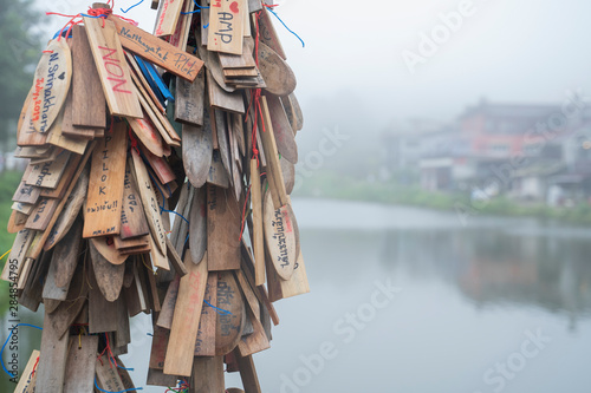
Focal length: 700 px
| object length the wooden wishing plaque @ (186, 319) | 15.0 cm |
